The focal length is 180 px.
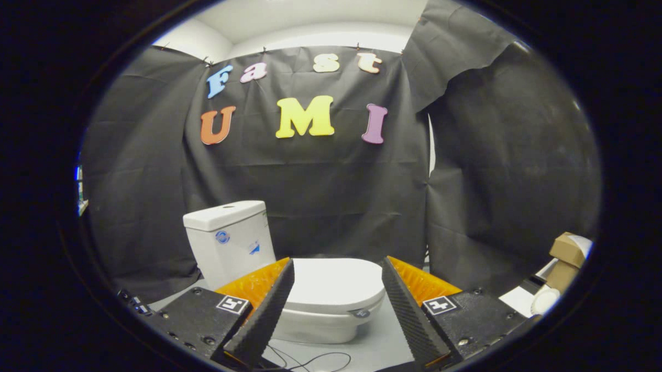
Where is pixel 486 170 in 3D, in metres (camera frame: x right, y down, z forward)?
(0.634, -0.081, 0.510)

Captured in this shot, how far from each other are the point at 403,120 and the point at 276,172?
954 mm

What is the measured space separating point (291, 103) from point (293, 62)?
1.486ft

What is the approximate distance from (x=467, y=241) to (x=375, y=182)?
746 mm

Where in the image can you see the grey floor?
(378, 343)

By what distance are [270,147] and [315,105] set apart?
0.44m

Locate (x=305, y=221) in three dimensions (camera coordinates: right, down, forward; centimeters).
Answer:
(-18.2, 28.8, 122.1)

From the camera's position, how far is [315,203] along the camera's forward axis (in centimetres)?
120.3

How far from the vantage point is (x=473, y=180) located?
2.005 feet

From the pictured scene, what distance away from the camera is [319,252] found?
125.7 cm

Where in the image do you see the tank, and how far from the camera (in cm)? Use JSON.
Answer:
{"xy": [230, 238], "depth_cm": 45.1}

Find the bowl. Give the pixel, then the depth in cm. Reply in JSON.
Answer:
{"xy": [320, 321], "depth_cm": 37.5}

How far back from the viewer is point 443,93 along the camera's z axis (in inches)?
26.15

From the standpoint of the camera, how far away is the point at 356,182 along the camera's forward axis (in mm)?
1197

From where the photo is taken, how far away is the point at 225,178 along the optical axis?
1109 millimetres

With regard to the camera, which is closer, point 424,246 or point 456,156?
point 456,156

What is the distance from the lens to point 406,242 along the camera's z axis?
3.526ft

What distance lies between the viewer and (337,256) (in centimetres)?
125.4

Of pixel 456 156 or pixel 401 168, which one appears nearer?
pixel 456 156

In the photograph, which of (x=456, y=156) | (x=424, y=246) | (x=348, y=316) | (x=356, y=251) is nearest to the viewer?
(x=348, y=316)
